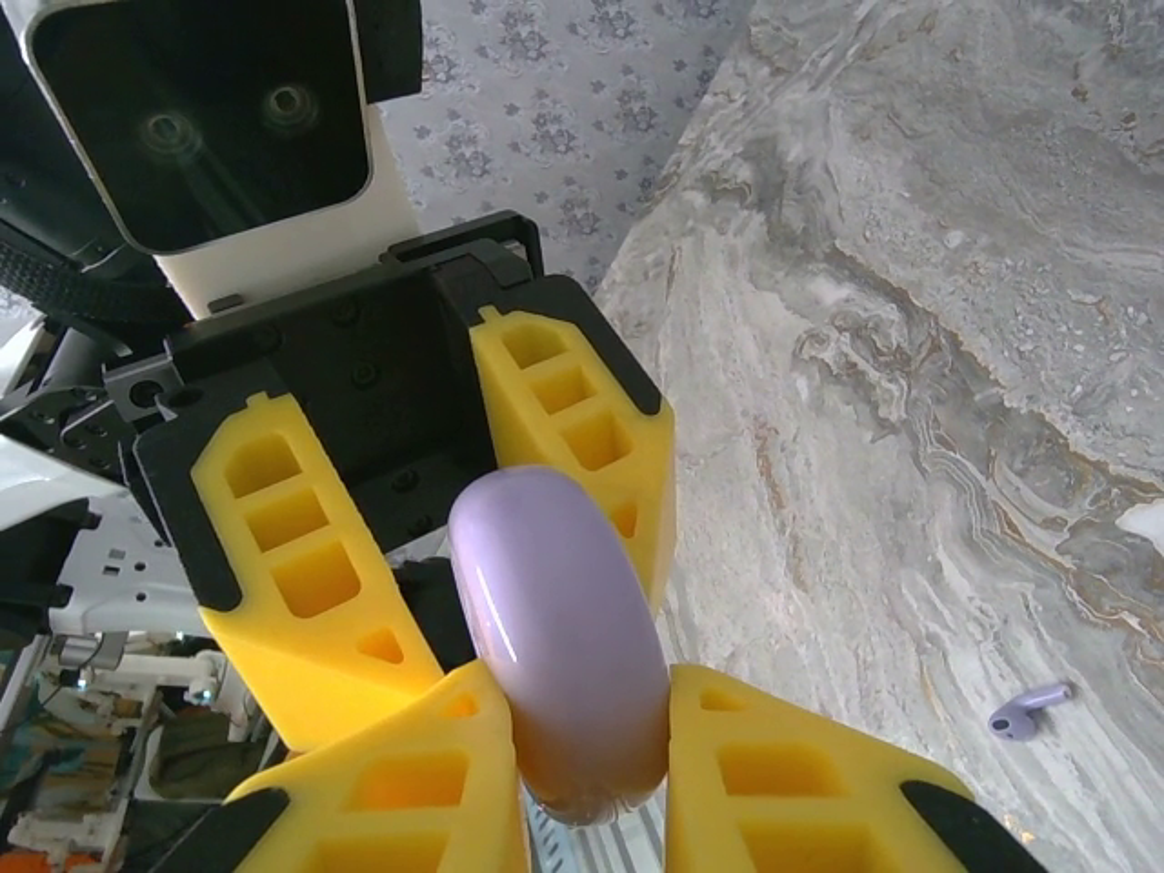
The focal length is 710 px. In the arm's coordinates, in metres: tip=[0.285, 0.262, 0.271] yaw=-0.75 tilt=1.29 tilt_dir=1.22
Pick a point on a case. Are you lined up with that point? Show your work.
Case: at (555, 628)
Where the gripper would land if lowered vertically: (592, 705)
Error right in the picture ≈ 0.014 m (measured in the arm's xy plane; from this camera angle, the point appears left of the landing spot)
Error up in the picture ≈ 0.002 m
Picture right, in the arm's axes = (cos(yaw), sin(yaw)) = (cos(-0.75), sin(-0.75)) = (0.732, -0.682)
Picture up, in the arm's axes = (-sin(yaw), cos(yaw)) = (0.682, 0.732)
Move = error right * picture right + error up * picture up = 0.014 * (0.732, -0.682) + 0.002 * (0.682, 0.732) = (0.012, -0.008) m
Target = tip + move = (0.285, 0.262) + (0.012, -0.008) = (0.297, 0.254) m
Distance to move = sqrt(0.012^2 + (-0.008)^2) = 0.014 m
Lined up (within 0.02 m)? 0.014 < 0.02, so yes
